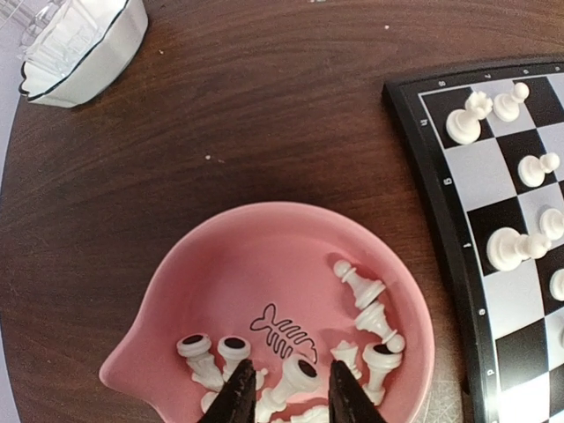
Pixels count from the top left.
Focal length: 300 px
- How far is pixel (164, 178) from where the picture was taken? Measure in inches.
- 6.8 inches.
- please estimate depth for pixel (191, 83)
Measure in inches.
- 7.2 inches.
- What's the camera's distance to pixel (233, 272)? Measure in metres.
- 0.145 metres.
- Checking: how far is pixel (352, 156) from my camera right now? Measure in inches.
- 6.0 inches.
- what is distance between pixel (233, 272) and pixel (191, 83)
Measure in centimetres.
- 13.2 centimetres.
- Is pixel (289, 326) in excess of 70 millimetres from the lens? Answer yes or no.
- Yes.
